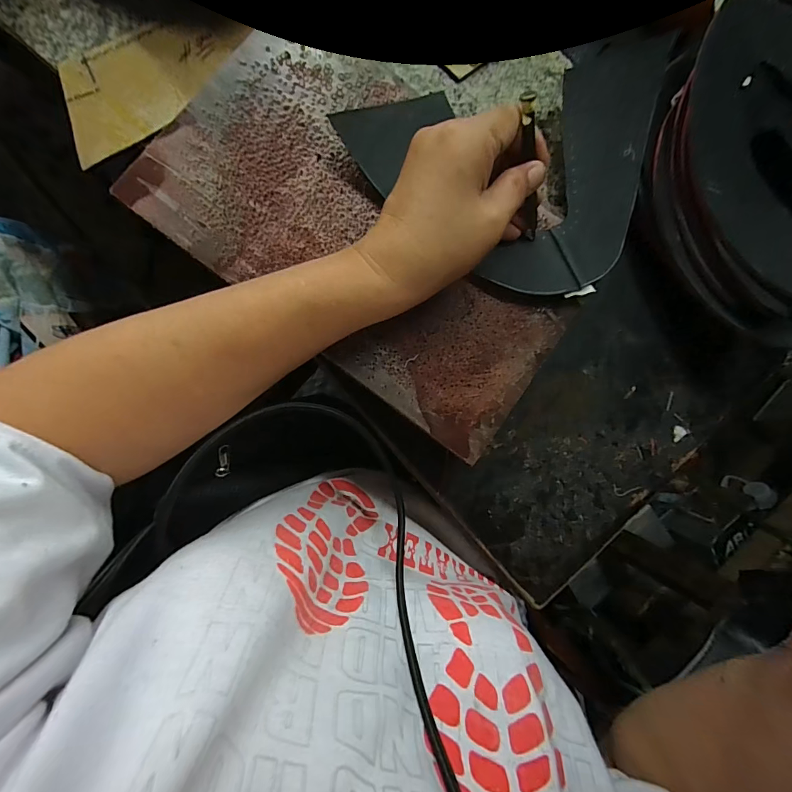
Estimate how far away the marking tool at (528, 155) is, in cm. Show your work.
Edges: (529, 92), (528, 240)
Real size parallel to the image plane ≈ 8.9 cm
Size in pixels = sqrt((529 - 528)^2 + (240 - 92)^2) = 148 px
Focal length ≈ 400 px
Distance = focal length * real size / size in pixels = 400 * 8.9 / 148 = 24.1 cm
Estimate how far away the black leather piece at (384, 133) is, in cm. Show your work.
Edges: (332, 127), (676, 38)
Real size parallel to the image plane ≈ 24.2 cm
Size in pixels = sqrt((676 - 332)^2 + (127 - 38)^2) = 355 px
Distance = focal length * real size / size in pixels = 400 * 24.2 / 355 = 27.3 cm
